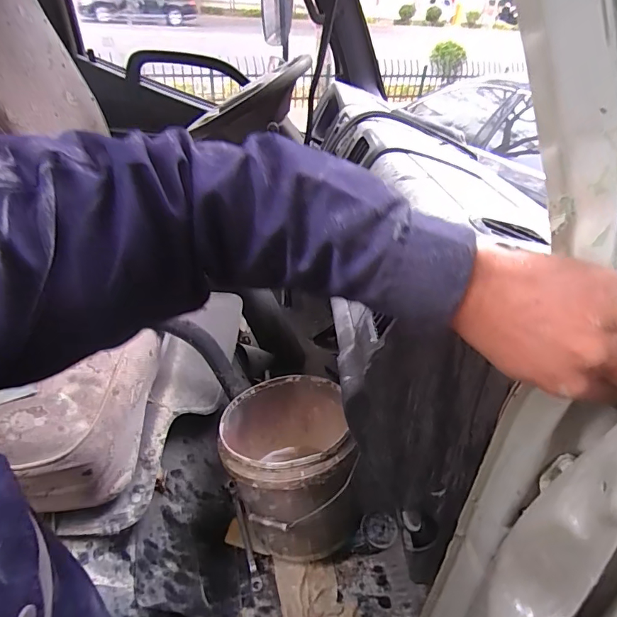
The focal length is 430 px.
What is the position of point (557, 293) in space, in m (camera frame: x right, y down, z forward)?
(0.163, -0.010, 0.283)

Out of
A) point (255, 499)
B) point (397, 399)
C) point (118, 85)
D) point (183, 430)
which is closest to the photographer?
point (397, 399)

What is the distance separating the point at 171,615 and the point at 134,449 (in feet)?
0.842

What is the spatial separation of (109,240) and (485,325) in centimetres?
25.9

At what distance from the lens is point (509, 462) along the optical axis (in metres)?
0.468

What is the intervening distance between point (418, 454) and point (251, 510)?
418mm

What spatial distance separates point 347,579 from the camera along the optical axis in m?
0.829

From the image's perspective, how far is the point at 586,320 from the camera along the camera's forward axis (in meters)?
0.273

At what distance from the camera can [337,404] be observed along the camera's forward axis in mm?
979

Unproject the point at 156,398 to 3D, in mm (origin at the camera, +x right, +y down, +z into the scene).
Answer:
(-291, 173, 826)

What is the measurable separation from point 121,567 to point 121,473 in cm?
14.6

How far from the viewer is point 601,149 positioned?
0.895 ft

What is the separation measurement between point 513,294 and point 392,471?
1.023 feet

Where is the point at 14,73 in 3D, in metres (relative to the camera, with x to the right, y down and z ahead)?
(-0.871, -0.697, 1.279)

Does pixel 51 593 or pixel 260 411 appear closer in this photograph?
pixel 51 593

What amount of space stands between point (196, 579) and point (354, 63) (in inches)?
60.04

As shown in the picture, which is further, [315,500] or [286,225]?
[315,500]

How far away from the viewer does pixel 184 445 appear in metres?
0.898

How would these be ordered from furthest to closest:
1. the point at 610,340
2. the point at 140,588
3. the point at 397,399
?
the point at 140,588 → the point at 397,399 → the point at 610,340

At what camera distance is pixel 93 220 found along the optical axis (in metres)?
0.275

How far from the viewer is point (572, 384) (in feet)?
0.929

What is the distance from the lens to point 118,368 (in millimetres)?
660

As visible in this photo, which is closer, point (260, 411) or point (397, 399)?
point (397, 399)
